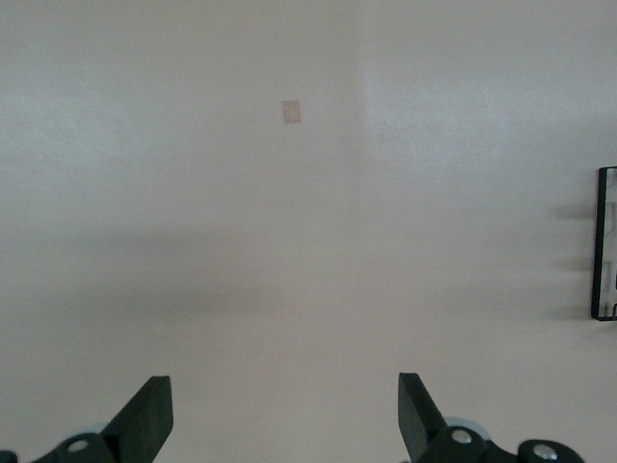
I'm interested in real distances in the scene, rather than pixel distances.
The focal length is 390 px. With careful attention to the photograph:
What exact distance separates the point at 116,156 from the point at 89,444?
0.497 metres

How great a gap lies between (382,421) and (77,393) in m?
0.466

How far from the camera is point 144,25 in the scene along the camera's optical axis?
504 mm

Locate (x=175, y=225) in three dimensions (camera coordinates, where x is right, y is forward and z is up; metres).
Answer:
(-0.187, 0.541, 0.008)

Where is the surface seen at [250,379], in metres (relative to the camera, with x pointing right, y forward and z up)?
(-0.088, 0.574, -0.222)

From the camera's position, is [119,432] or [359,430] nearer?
[119,432]

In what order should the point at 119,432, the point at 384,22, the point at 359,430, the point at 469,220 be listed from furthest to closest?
the point at 359,430 → the point at 469,220 → the point at 384,22 → the point at 119,432

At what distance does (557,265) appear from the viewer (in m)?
0.555

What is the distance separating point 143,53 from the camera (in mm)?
509

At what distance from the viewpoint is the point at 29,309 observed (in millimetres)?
555

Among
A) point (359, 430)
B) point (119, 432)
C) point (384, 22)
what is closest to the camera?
point (119, 432)

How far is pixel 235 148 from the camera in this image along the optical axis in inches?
20.77

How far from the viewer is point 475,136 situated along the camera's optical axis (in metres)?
0.528

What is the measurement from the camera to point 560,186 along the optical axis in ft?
1.769

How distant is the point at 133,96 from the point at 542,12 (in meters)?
0.557

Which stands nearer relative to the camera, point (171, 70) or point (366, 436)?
point (171, 70)

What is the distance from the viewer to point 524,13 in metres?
0.507

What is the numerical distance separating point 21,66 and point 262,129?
0.328 m

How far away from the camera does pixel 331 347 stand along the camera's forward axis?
22.38 inches

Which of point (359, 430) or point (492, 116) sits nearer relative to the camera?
point (492, 116)

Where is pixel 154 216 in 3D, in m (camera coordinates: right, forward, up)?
(-0.215, 0.539, 0.021)

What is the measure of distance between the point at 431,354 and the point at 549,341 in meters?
0.180

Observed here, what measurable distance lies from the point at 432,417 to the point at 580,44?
602mm
